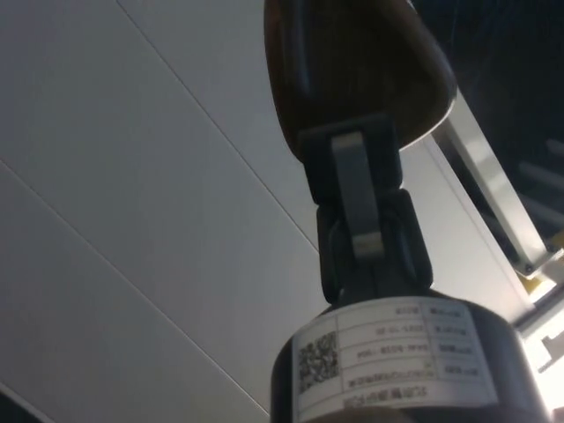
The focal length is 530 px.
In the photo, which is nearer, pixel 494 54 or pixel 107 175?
pixel 107 175

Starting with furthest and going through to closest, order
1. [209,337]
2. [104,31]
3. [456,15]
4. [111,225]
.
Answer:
[456,15]
[209,337]
[111,225]
[104,31]

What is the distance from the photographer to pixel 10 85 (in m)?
1.033

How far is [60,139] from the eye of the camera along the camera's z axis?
108.2 centimetres

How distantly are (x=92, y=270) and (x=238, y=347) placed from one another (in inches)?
15.36

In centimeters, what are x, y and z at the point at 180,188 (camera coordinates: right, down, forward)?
(-22.4, -7.1, 116.0)

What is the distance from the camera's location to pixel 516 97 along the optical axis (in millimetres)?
2496

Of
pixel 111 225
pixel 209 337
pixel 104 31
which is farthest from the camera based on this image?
pixel 209 337

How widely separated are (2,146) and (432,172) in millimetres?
945

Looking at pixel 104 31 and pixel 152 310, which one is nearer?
pixel 104 31

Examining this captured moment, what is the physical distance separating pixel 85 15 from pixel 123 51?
91mm

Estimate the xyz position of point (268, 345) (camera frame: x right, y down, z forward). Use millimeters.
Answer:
(-38, 309, 1326)

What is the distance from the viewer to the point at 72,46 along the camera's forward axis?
3.388 feet

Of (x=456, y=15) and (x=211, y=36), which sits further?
(x=456, y=15)

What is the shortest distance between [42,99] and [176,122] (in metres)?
0.256

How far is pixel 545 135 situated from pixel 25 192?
2.346 meters

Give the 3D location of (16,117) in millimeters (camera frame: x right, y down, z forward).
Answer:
(-520, -201, 1052)

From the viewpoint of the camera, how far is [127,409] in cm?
129.9

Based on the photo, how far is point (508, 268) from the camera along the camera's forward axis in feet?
4.723

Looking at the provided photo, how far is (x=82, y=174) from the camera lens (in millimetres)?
1112

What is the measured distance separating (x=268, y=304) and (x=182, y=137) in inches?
17.52

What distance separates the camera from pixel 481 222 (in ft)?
4.530

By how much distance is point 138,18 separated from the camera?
3.413 feet
